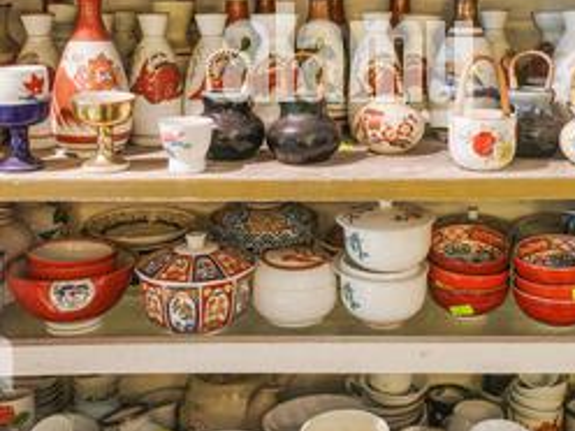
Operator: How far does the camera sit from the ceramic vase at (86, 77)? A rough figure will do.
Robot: Maybe 1.3m.
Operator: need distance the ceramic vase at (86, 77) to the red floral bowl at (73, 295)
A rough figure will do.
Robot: Close to 0.2m.
